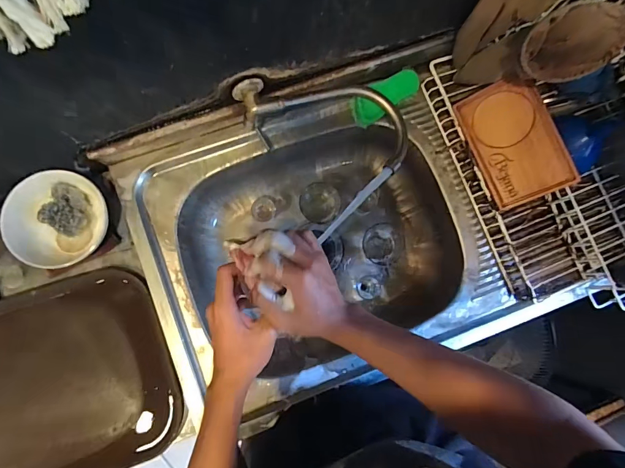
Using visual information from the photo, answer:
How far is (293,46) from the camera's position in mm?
514

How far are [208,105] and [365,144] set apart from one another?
13.44 inches

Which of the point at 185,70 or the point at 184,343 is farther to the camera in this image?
the point at 184,343

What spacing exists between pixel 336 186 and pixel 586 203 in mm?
450

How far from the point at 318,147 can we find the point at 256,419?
512mm

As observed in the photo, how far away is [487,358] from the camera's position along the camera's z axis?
1.071m

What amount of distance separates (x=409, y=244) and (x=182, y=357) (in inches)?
18.79

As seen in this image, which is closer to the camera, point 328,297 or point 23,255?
point 328,297

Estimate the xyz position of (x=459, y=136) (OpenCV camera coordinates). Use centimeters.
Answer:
(25.5, -16.8, 65.3)

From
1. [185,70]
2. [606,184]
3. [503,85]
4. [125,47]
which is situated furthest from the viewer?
[606,184]

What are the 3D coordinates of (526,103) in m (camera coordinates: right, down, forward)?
(0.336, -0.205, 0.594)

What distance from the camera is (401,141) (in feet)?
2.004

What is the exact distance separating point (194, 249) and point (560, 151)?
0.630 metres

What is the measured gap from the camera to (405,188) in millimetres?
822

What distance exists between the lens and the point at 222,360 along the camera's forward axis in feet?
1.389

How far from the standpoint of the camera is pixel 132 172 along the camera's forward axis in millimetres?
643

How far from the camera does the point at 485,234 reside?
660mm

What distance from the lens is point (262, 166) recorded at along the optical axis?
2.464ft

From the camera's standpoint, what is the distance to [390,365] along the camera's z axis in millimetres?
406

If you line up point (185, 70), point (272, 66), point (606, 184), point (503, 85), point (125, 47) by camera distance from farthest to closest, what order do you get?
point (606, 184), point (503, 85), point (272, 66), point (185, 70), point (125, 47)

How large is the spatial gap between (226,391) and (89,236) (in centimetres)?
37.8

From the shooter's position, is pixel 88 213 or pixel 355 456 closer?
pixel 355 456

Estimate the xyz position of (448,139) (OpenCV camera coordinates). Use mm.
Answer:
(240, -167, 667)
